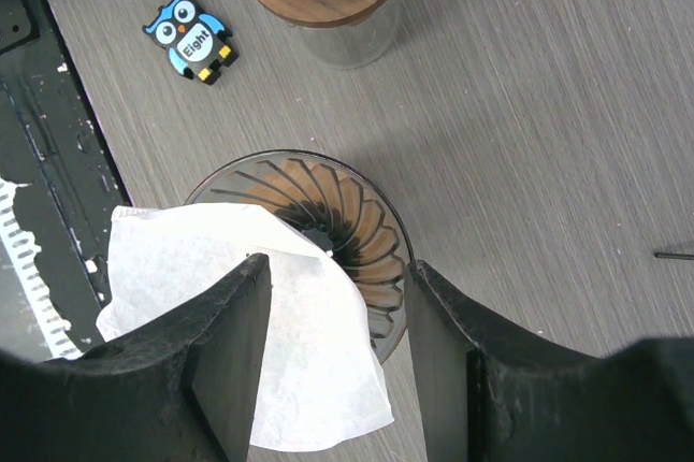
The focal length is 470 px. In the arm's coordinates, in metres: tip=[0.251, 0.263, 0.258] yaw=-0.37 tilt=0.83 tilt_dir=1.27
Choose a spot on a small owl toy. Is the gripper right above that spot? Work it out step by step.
Small owl toy: pixel (185, 30)
Spot straight below the gripper: (348, 245)
Error right in the picture ~ -0.144 m
Error up in the picture ~ 0.155 m
Picture right, in the arm's axes = (cos(yaw), sin(yaw)) = (cos(-0.37), sin(-0.37)) = (0.932, -0.362)
Picture up, in the arm's axes = (-sin(yaw), cos(yaw)) = (0.362, 0.932)
Move = error right * picture right + error up * picture up = -0.144 * (0.932, -0.362) + 0.155 * (0.362, 0.932) = (-0.078, 0.197) m
Goal = tip + move = (0.251, 0.263) + (-0.078, 0.197) = (0.173, 0.460) m
Distance to move = sqrt((-0.078)**2 + 0.197**2) = 0.212 m
Lined up (within 0.02 m)? 0.212 >= 0.02, so no
